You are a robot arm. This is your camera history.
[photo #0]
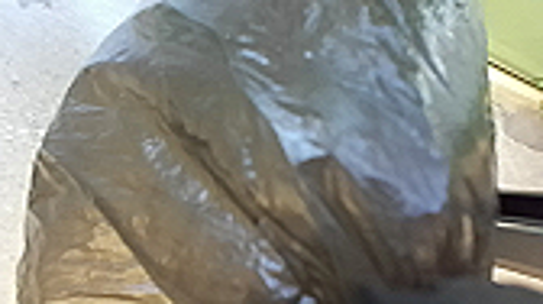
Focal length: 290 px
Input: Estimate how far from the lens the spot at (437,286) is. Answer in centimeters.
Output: 10.6 centimeters
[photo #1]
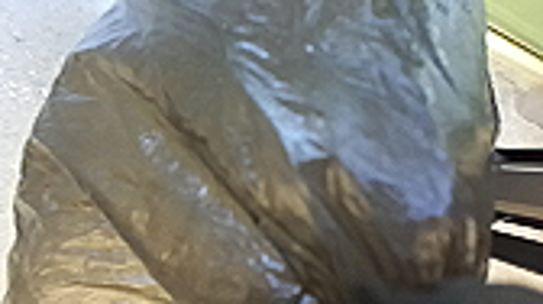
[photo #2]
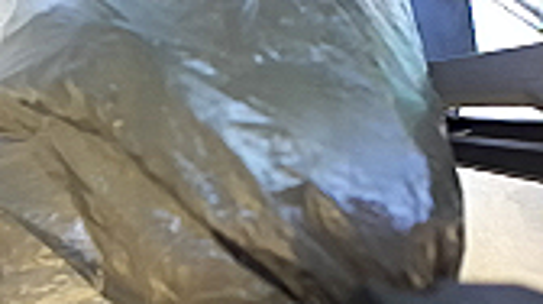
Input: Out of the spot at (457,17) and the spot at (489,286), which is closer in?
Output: the spot at (489,286)
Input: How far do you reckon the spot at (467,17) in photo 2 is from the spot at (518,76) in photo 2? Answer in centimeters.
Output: 48.8 centimeters
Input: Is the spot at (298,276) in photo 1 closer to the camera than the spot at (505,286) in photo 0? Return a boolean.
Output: false
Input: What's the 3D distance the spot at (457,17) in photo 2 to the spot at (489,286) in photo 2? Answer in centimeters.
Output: 60.9 centimeters
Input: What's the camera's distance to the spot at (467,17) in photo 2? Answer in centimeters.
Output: 55.7 centimeters
